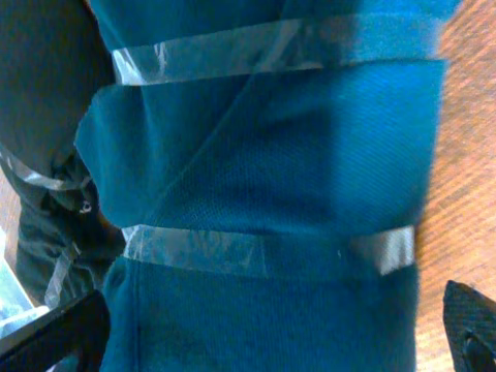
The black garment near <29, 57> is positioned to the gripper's left.
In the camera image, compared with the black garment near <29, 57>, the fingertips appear lower.
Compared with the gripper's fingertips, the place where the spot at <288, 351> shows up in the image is lower.
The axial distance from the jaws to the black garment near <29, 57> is 12.5 cm.
